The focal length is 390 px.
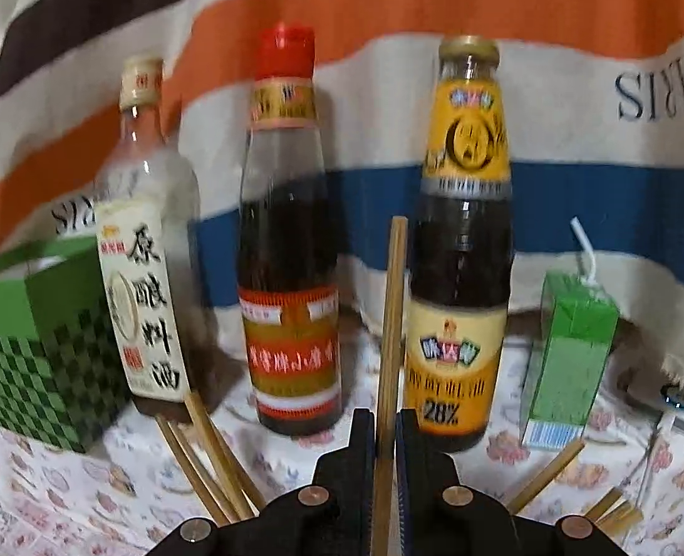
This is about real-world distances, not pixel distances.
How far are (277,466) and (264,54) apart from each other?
0.248 metres

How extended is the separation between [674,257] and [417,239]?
0.510 ft

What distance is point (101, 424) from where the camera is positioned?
234mm

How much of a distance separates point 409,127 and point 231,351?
0.199 m

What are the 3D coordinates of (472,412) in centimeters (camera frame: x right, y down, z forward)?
(7.7, 7.9, 20.9)

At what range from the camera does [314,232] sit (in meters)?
0.219

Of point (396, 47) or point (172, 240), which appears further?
point (172, 240)

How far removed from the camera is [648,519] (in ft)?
0.611

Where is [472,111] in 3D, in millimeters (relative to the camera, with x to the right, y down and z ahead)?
(63, -86, 173)

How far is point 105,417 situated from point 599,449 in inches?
14.30

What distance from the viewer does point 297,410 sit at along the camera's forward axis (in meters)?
0.236

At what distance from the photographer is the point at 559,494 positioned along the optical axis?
0.200 m

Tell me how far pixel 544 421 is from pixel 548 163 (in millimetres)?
167

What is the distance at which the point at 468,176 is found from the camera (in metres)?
0.178

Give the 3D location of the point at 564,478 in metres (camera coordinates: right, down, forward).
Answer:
(0.145, 0.130, 0.197)

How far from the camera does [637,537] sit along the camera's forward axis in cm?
18.6

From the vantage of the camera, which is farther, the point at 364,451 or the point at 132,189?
the point at 132,189

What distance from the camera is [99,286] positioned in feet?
0.806

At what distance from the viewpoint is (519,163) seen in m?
0.215

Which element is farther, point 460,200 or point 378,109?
point 378,109

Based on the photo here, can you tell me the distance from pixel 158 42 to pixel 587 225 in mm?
365
